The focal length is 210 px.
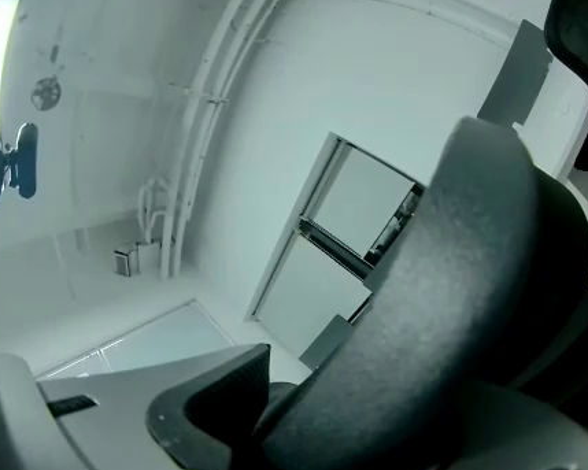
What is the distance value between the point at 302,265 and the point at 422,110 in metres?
1.49

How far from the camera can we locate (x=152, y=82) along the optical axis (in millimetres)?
1583

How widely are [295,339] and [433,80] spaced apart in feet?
8.23

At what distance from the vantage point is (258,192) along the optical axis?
178.7 cm

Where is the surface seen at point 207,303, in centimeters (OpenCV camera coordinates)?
(-104.5, 81.4, 232.7)

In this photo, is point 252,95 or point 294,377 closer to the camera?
point 252,95

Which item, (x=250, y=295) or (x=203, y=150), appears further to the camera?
(x=250, y=295)

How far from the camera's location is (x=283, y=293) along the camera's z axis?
2055 mm

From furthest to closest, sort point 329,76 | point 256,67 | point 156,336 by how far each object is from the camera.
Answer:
1. point 156,336
2. point 256,67
3. point 329,76

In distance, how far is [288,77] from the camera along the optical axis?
141.5 cm

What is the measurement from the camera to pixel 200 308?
7.350 feet

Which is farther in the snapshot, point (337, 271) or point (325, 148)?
point (337, 271)

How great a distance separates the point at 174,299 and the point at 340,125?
2.44 m

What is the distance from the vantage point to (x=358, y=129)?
1232 mm

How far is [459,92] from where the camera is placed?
852 millimetres

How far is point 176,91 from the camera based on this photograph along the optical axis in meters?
1.79

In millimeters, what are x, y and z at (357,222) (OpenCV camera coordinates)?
(487, -98, 1557)

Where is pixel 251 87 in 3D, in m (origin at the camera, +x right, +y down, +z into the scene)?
(-0.386, -1.307, 1.616)

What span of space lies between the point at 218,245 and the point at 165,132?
4.584 feet

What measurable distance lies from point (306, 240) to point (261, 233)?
1.363ft

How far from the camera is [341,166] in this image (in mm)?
1531

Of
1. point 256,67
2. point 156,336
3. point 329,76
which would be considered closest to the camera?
point 329,76

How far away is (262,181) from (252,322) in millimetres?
1625
